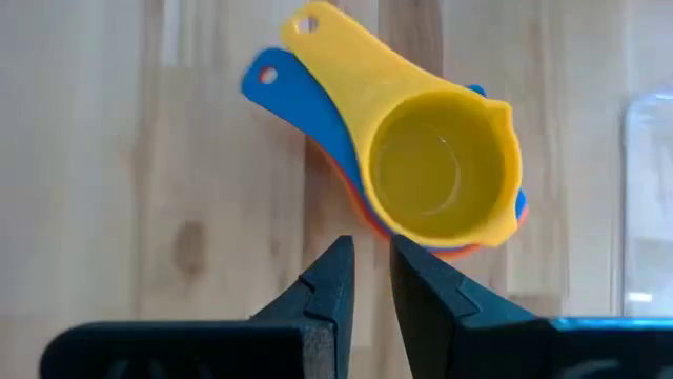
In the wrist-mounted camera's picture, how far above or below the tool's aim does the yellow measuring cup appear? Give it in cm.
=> up by 1.7
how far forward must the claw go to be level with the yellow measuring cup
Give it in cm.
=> 7.9
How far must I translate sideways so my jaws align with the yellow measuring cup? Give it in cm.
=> right by 3.8
